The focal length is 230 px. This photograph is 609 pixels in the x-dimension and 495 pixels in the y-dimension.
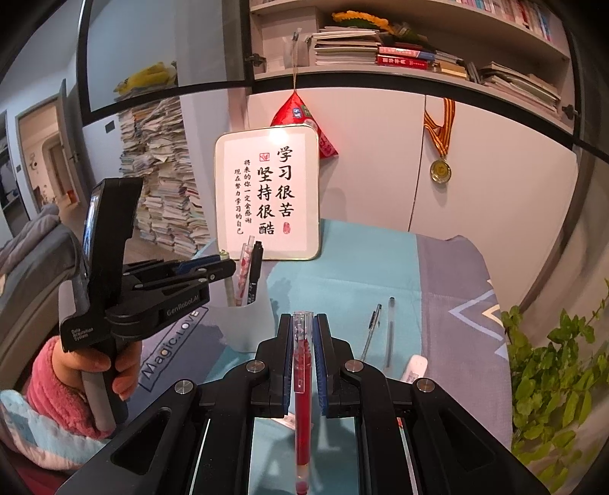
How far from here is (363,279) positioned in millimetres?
379

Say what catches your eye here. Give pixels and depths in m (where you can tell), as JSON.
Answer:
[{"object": "translucent white plastic cup", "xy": [246, 326], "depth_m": 0.246}, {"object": "blue tablecloth", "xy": [365, 267], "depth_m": 0.401}, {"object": "red gel pen", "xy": [303, 400]}]

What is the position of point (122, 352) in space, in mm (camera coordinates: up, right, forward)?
(-69, -136, 129)

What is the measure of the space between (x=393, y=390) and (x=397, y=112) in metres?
0.621

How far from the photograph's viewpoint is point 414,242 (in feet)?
1.481

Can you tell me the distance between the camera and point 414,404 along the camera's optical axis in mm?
61

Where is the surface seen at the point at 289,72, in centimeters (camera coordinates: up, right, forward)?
(54.0, -3.6, 51.6)

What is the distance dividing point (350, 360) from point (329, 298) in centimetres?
27.1

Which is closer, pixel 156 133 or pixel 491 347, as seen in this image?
pixel 491 347

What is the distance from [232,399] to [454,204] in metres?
0.695

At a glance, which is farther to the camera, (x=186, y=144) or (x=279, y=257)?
(x=186, y=144)

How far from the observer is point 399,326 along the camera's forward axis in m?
0.299

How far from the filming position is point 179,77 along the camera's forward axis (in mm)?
551

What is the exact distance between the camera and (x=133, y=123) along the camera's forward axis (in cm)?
88.1

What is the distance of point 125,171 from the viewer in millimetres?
1134

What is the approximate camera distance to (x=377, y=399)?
0.062 m

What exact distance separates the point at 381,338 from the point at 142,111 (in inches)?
58.53

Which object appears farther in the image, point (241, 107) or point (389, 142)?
point (241, 107)
